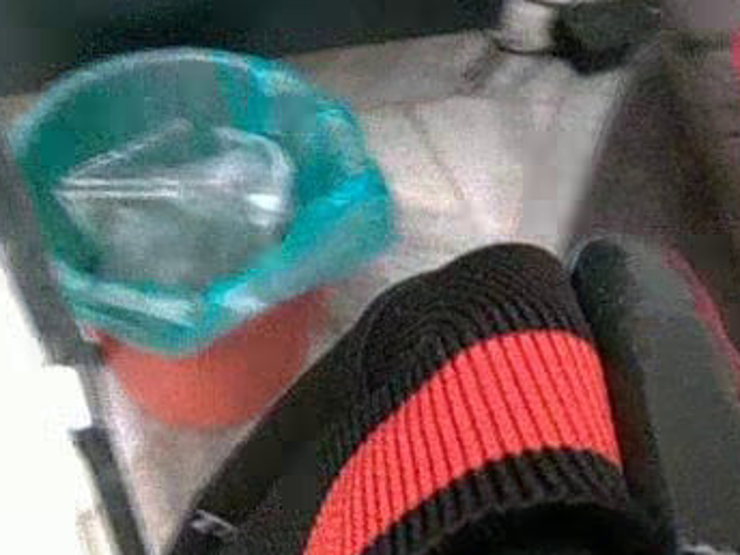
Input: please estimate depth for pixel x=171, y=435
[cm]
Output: 75.1 cm
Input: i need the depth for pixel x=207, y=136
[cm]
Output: 75.4 cm
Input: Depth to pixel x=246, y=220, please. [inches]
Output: 25.1 in
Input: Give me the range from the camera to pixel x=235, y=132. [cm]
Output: 75.1 cm
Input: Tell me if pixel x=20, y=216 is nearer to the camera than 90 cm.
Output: yes
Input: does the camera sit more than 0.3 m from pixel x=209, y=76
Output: yes
